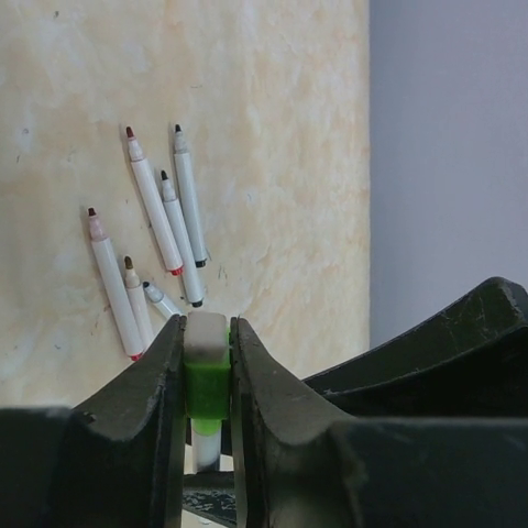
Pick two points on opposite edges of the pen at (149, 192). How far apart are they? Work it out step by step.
Actual size ≈ 8.7 cm
Edges: (127, 126), (177, 274)
Size in pixels = sqrt((177 - 127)^2 + (274 - 126)^2) = 156 px
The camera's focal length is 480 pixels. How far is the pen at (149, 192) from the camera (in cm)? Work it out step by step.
Depth = focal length * actual size / size in pixels = 480 * 8.7 / 156 = 26.8 cm
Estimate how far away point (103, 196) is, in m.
0.236
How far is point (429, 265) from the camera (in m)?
0.646
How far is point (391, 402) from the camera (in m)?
0.153
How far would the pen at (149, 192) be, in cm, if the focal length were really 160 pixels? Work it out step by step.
Depth = focal length * actual size / size in pixels = 160 * 8.7 / 156 = 8.9 cm
